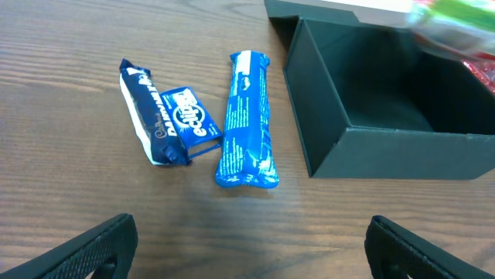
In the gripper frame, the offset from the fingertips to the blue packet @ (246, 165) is 2 mm to the left, 45 mm down and 117 mm forward.
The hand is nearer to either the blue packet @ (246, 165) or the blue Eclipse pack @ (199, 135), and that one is the blue packet.
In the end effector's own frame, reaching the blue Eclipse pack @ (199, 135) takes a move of 47 mm to the left, 30 mm down and 147 mm forward.
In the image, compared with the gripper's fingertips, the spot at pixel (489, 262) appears lower.
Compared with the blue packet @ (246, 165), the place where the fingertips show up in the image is lower.
